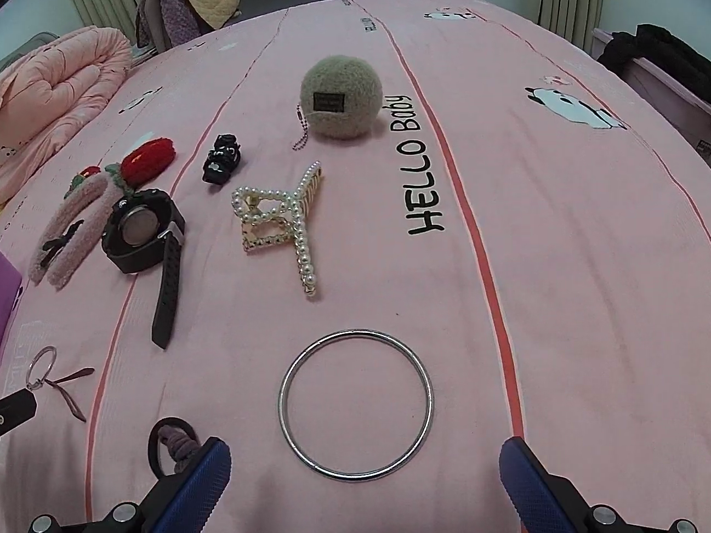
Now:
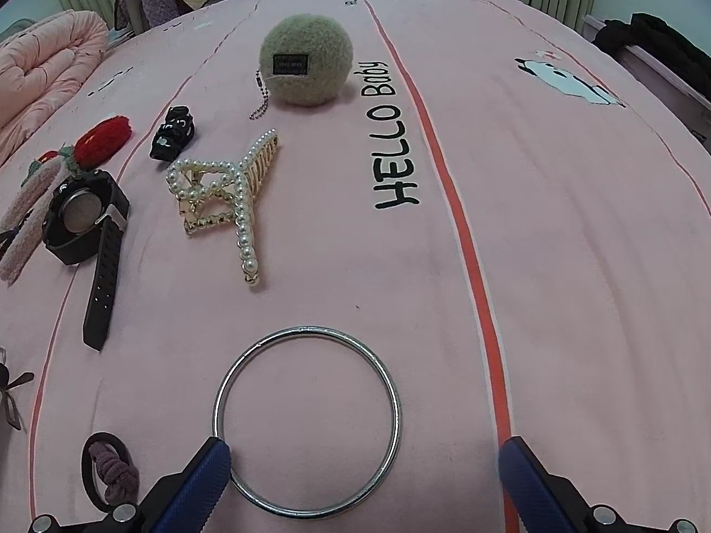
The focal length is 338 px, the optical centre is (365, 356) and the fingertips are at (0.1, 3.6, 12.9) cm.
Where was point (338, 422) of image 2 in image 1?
[383, 404]
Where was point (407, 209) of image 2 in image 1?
[435, 235]
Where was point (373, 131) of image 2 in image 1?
[403, 164]
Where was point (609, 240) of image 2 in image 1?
[606, 258]
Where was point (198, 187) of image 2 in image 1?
[256, 211]
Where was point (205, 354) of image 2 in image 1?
[269, 351]
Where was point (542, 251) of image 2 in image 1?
[546, 269]
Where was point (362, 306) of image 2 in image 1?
[401, 313]
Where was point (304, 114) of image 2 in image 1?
[341, 146]
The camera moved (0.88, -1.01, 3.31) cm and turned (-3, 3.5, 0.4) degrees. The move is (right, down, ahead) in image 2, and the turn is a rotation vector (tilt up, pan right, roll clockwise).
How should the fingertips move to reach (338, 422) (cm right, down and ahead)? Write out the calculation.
Same point in image 1: (383, 404)
Lens distortion: small
Without the rotation = (383, 404) rotated by (3, -3.5, -0.4) degrees = (363, 386)
Disparity in y = 386 - 422 = -36 px
Pixels from centre = 386 - 356 = 30 px
Depth = (focal length · move down - pixels from centre · move ahead) / disparity = (338 · (-1.01) - 30 · 3.31) / (-36) = (-341.38 - 99.3) / (-36) = -440.68 / (-36) = 12.2 cm
Right of the camera = (x - centre x) · depth / focal length = (338 - 365) · 12.2 / 338 = -1.0 cm
Down from the camera = (y - centre y) · depth / focal length = (422 - 356) · 12.2 / 338 = 2.4 cm
From the fingertips = (right, down, depth) - fingertips = (-1.0, 2.4, 12.2) - (0.1, 3.6, 12.9) = (-1.1, -1.2, -0.7) cm
Between the fingers? maybe
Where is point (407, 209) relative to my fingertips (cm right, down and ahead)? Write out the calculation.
Same point in image 1: (435, 235)
Lens distortion: small
Without the rotation = (435, 235) rotated by (3, -3.5, -0.4) degrees = (414, 216)
Disparity in x = 414 - 407 = 7 px, too small to triangulate
Estimated depth ≈ 15.4 cm
Right of the camera ≈ 2.1 cm
Down from the camera ≈ -7.2 cm
From the fingertips = (right, down, depth) - fingertips = (2.1, -7.2, 15.4) - (0.1, 3.6, 12.9) = (2.0, -10.8, 2.5) cm
Between the fingers? no
